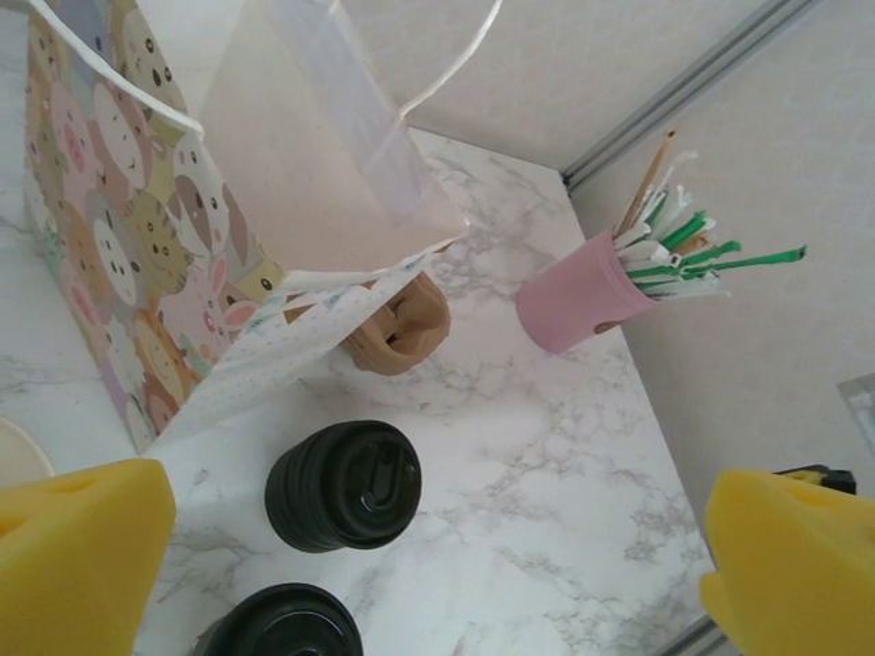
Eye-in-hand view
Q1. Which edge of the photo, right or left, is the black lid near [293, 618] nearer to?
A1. Left

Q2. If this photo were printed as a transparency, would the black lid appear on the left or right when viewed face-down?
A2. Right

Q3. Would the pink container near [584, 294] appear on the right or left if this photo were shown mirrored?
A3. Left

